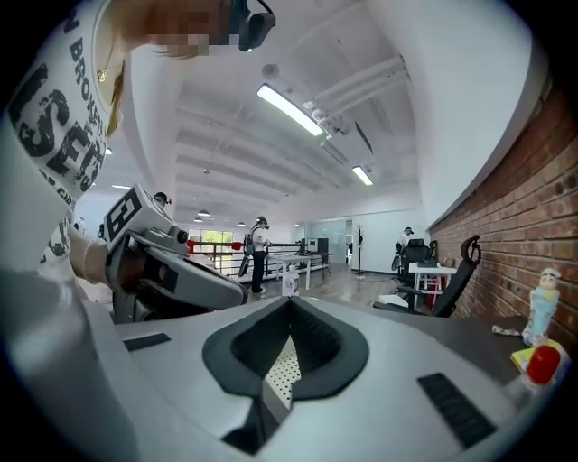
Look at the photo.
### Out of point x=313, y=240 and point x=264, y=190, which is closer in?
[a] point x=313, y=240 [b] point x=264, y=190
[a] point x=313, y=240

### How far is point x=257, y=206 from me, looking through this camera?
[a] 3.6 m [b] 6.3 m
[b] 6.3 m

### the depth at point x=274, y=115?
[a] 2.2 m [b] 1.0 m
[a] 2.2 m

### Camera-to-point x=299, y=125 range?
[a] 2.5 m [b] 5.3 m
[a] 2.5 m

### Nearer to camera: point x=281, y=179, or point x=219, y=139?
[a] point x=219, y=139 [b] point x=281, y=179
[a] point x=219, y=139

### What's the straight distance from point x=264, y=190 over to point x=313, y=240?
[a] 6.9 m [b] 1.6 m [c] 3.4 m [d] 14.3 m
[c] 3.4 m

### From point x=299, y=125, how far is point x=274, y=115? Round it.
0.6 m.

